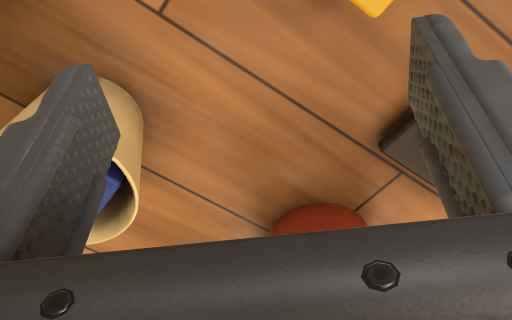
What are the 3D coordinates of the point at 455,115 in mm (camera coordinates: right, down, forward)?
(42, -9, 101)

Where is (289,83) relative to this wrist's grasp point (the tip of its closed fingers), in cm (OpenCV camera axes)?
(2.4, -2.9, 18.8)

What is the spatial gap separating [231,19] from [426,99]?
0.673ft

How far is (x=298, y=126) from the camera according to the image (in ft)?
1.189

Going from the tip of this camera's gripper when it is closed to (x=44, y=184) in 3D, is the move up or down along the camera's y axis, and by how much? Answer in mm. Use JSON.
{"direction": "down", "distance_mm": 30}

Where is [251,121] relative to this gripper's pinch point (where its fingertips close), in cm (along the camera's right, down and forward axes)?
(-0.2, -0.4, 20.8)

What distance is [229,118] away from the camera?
1.176ft

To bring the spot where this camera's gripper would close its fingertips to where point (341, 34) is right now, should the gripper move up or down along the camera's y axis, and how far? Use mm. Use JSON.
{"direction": "up", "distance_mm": 57}

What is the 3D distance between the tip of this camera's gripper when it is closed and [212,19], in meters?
0.174

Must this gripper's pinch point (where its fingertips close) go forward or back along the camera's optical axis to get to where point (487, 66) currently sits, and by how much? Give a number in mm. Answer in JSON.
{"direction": "back", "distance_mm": 41}

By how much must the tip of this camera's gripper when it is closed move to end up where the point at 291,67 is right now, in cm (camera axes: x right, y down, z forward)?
(2.5, -3.9, 18.0)

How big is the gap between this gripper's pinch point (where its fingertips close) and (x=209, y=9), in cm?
17.2

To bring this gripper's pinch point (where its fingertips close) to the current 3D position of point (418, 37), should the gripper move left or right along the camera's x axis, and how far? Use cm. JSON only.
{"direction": "right", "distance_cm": 4.5}

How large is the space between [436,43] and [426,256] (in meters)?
0.078

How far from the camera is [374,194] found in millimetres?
405

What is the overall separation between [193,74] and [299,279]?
0.287 m

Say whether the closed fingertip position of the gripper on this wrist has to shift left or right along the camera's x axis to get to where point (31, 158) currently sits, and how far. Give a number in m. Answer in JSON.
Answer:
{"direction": "left", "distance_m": 0.051}

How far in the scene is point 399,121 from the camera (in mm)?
358

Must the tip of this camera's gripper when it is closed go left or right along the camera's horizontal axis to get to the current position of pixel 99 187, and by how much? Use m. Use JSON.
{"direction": "left", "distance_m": 0.044}

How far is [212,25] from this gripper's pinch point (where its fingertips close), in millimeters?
175
